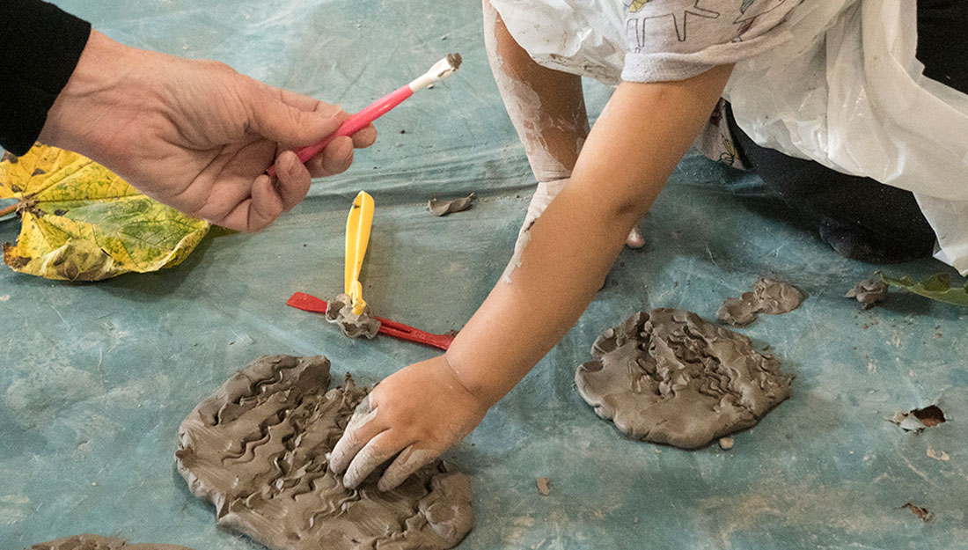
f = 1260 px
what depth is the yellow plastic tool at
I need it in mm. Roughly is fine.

877 millimetres

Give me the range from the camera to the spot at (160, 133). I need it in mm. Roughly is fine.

685 millimetres

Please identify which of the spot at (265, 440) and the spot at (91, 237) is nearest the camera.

the spot at (265, 440)

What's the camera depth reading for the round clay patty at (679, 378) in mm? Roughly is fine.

763 millimetres

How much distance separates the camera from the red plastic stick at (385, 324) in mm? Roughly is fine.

837 millimetres

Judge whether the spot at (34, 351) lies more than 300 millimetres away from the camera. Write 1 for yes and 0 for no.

1

